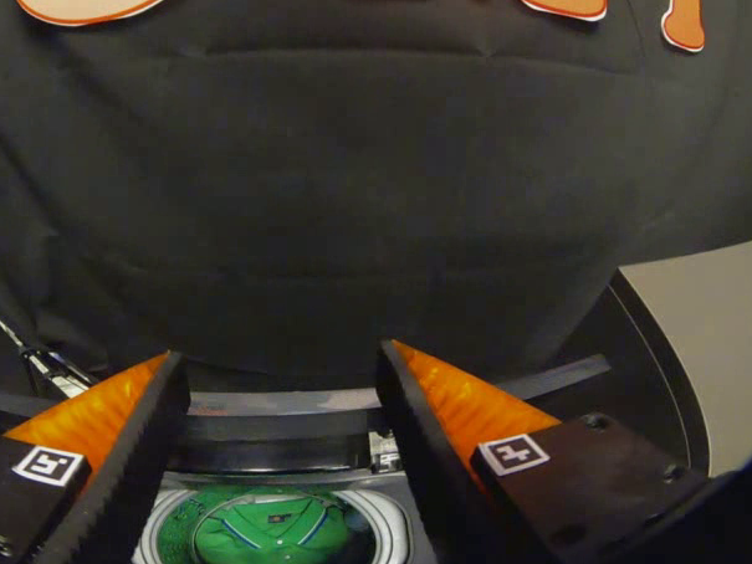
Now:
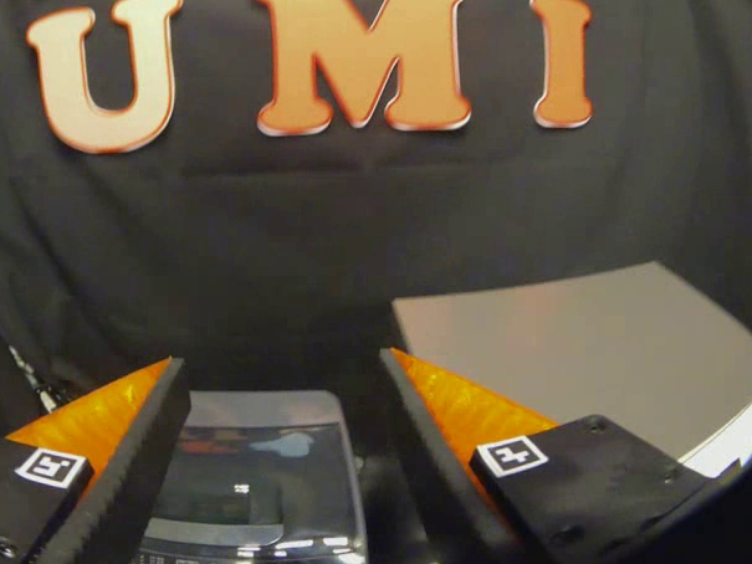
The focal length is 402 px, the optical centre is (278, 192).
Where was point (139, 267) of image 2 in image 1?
[144, 192]
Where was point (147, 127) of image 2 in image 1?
out of view
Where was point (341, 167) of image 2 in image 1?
[448, 48]
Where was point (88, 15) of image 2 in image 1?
out of view
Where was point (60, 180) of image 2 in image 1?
[32, 75]
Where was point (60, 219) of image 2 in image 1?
[33, 129]
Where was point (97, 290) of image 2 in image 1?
[87, 225]
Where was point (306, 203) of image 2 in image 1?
[397, 98]
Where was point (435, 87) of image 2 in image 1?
out of view
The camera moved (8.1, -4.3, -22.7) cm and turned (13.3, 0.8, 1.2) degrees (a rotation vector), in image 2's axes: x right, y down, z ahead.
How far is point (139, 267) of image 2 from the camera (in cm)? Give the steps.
In image 1: (144, 192)
Lens distortion: too large to triangulate
Estimated depth ≈ 73.2 cm
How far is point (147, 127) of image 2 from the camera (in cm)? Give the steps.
In image 1: out of view, so can't triangulate
Estimated depth ≈ 64.4 cm
